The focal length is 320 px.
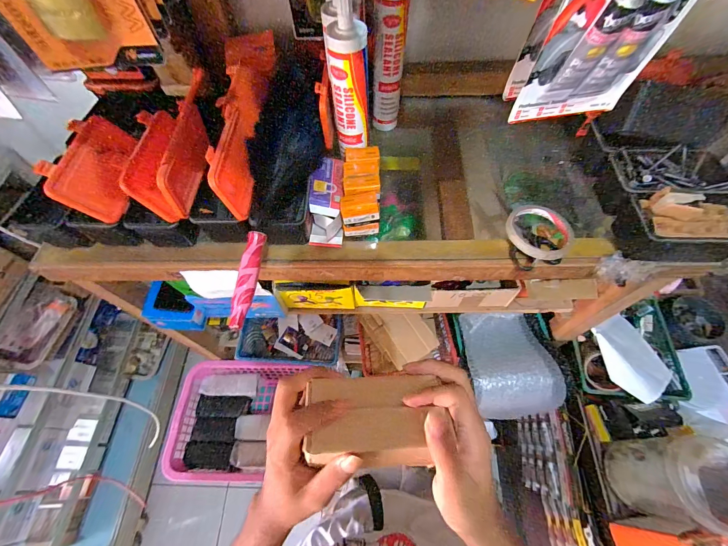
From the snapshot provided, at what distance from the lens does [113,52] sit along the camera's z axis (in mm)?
196

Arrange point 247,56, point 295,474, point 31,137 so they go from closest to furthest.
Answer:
point 295,474 < point 247,56 < point 31,137

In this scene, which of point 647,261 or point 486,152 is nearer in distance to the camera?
point 647,261

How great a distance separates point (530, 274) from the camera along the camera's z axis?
0.465 metres

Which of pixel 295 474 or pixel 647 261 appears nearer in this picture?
pixel 295 474

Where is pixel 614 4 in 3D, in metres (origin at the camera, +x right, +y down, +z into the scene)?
(0.156, -0.167, 0.199)

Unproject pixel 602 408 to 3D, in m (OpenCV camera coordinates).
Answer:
(0.532, 0.302, 0.716)

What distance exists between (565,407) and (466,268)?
2.021 ft

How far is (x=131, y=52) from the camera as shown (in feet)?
0.659

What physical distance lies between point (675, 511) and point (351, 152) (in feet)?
2.823

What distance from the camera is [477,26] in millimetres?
561

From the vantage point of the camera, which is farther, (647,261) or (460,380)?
(647,261)

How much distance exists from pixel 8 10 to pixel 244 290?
273 mm

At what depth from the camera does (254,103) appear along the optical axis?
49.8 centimetres

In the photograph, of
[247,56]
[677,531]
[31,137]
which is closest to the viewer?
[247,56]

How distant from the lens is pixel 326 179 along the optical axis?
0.480m

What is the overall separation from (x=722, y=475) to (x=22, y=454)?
1647 millimetres

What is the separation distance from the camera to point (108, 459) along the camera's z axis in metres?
1.225

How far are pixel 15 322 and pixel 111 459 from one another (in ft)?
2.151

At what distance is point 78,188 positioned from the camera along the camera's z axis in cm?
41.0

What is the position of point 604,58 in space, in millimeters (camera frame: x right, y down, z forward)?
(174, -155, 231)

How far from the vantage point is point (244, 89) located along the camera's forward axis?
19.70 inches

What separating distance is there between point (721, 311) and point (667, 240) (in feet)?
2.212
